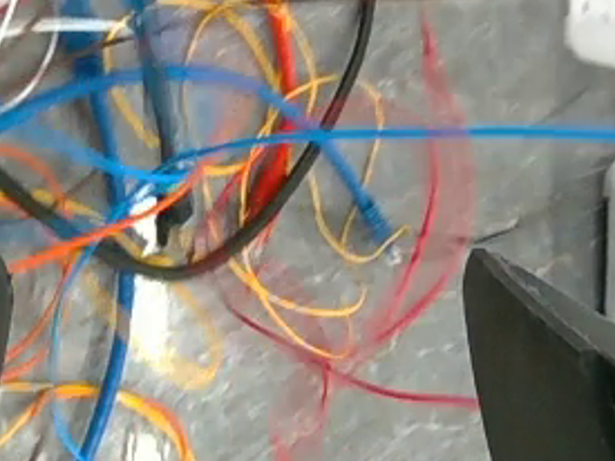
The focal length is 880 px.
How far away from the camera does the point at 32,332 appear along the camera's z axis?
309mm

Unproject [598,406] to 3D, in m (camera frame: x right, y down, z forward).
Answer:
(0.031, 0.018, 0.096)

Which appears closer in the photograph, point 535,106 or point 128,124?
point 128,124

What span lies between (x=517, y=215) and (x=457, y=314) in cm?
8.1

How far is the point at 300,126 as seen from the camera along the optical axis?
40.0cm

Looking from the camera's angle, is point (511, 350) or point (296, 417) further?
point (296, 417)

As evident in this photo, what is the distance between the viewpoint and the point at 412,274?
1.520 ft

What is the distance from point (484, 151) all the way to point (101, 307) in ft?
0.86

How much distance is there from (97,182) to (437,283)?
219 mm

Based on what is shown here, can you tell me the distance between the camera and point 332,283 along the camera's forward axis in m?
0.42

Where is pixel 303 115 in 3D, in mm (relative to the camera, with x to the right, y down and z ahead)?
(-2, -53, 401)

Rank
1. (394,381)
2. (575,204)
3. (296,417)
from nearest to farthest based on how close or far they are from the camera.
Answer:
(296,417), (394,381), (575,204)

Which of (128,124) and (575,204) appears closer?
(128,124)

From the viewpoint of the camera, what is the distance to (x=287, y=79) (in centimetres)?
39.4

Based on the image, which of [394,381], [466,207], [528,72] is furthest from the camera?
[528,72]

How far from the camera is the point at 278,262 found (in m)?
0.40

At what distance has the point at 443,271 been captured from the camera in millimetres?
483

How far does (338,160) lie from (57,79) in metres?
0.15

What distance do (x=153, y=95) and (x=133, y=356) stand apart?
10.3 centimetres

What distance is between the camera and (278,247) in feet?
1.29

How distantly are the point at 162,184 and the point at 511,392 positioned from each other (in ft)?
0.76

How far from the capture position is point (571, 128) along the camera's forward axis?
0.58 meters

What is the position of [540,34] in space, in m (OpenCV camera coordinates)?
(0.144, -0.122, 0.548)
